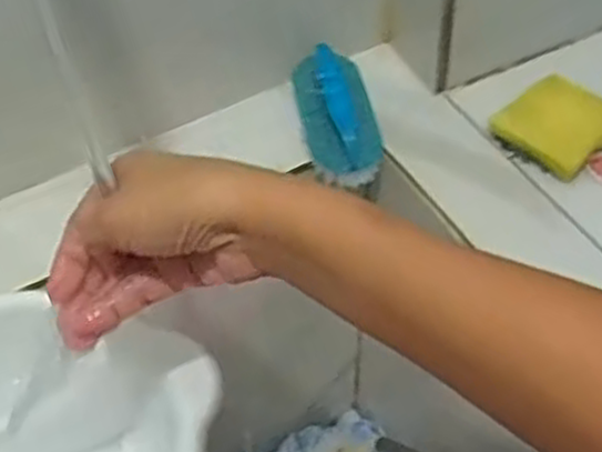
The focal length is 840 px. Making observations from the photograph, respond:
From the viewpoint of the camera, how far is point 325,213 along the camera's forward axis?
340mm

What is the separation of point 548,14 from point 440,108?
11.6cm

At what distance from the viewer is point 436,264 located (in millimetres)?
323

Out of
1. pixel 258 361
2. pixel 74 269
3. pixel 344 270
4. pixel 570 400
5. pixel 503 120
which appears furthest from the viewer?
pixel 258 361

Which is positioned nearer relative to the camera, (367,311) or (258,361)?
(367,311)

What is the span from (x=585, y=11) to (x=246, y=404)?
19.98 inches

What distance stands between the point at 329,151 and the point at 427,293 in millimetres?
293

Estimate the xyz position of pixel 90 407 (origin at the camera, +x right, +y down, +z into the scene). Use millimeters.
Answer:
(-132, 113, 535)

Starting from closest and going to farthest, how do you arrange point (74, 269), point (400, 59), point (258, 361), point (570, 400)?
point (570, 400)
point (74, 269)
point (400, 59)
point (258, 361)

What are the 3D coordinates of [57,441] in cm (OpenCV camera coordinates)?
(-15.0, 13.2, 52.5)

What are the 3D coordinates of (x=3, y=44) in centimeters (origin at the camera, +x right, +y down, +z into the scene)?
(-18.9, -11.5, 53.5)

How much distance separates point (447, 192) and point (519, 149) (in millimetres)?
61

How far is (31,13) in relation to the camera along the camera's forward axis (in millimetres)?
532

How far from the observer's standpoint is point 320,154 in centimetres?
61.1

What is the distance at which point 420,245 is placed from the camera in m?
0.33

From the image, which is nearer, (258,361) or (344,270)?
(344,270)

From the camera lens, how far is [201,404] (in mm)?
490

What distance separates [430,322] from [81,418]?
0.952ft

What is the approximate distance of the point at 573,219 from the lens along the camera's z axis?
0.58 metres

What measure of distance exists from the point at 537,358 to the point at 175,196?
6.37 inches

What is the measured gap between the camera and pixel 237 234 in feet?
1.16

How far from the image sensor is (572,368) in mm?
302

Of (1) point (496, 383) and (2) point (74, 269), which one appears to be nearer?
(1) point (496, 383)
